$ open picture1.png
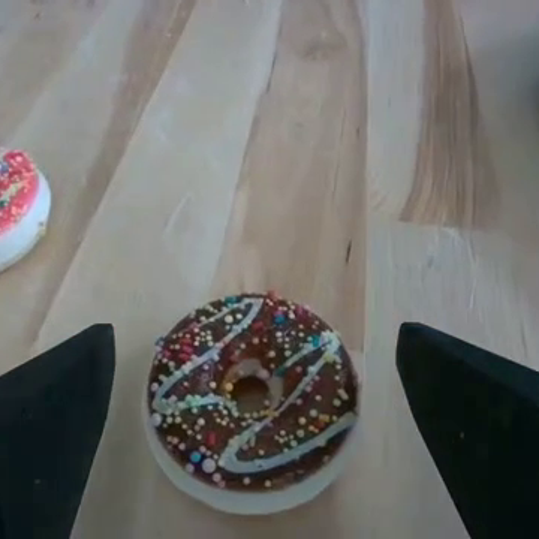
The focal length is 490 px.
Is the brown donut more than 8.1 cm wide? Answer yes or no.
No.
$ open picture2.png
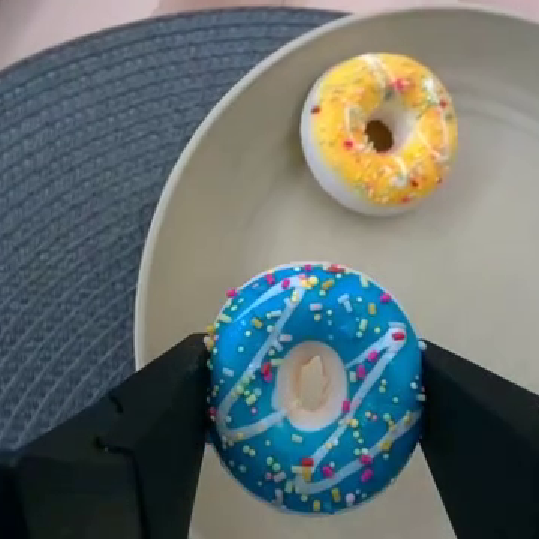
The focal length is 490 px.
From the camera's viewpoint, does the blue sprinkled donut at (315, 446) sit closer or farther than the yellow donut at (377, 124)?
closer
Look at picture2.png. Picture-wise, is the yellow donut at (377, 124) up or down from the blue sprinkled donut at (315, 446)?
up
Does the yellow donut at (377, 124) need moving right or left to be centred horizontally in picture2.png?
left
